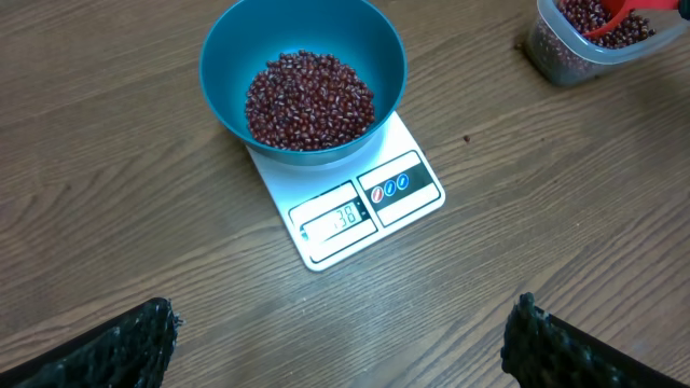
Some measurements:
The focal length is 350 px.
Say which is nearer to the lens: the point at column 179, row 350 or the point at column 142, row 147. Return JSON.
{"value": "point at column 179, row 350"}
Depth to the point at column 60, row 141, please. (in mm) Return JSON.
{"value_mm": 357}
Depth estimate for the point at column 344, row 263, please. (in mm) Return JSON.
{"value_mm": 332}
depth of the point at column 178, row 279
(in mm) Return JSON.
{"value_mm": 318}
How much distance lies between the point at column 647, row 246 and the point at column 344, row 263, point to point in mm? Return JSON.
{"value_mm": 312}
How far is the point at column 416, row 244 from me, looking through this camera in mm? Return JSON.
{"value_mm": 342}
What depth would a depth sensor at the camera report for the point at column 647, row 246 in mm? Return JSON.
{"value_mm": 355}
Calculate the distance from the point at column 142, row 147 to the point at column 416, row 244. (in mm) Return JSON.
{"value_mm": 296}
